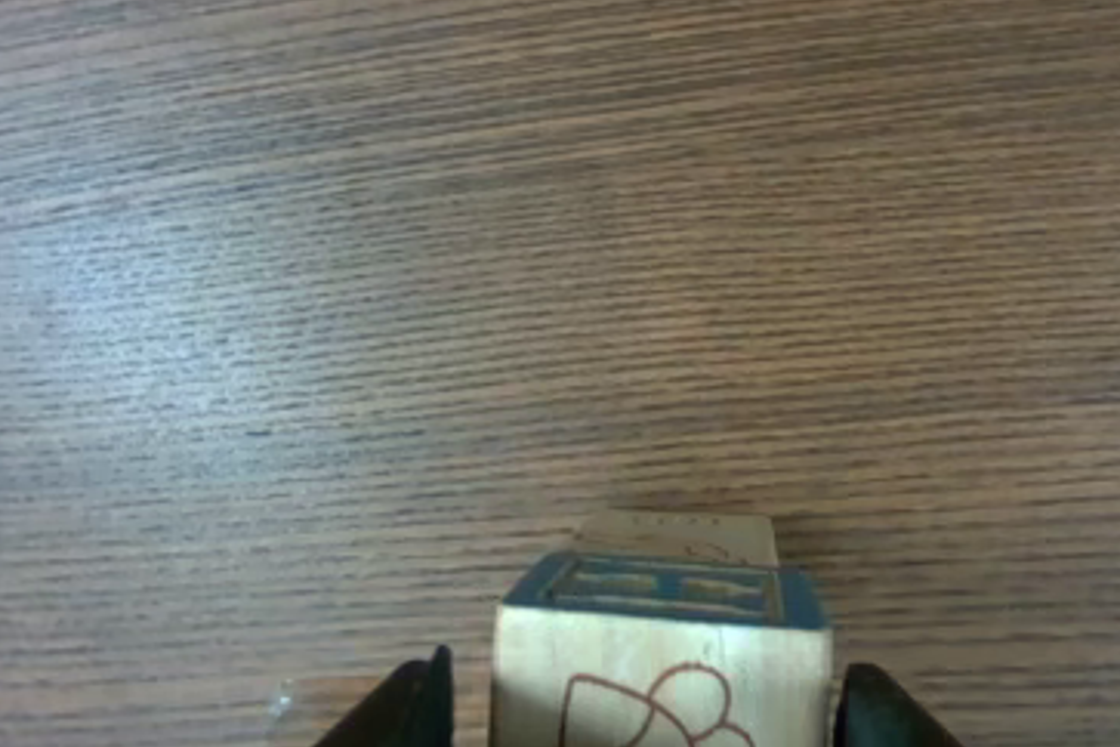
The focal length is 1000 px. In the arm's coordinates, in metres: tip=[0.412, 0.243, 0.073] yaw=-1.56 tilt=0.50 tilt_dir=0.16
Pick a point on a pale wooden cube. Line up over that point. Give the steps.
Pale wooden cube: at (661, 652)
Going straight down, the gripper lands at: (639, 710)
Offset right in the picture: about 0.003 m
Offset up in the picture: about 0.008 m
Picture right, in the arm's axes = (cos(yaw), sin(yaw)) = (cos(-1.56), sin(-1.56)) = (0.011, -1.000)
Picture up, in the arm's axes = (-sin(yaw), cos(yaw)) = (1.000, 0.011)
Move = offset right * picture right + offset up * picture up = 0.003 * (0.011, -1.000) + 0.008 * (1.000, 0.011) = (0.008, -0.003) m
Goal = tip + move = (0.412, 0.243) + (0.008, -0.003) = (0.420, 0.240) m
Length of the move = sqrt(0.008^2 + (-0.003)^2) = 0.009 m
Lined up before moving (within 0.02 m)? 0.009 < 0.02, so yes
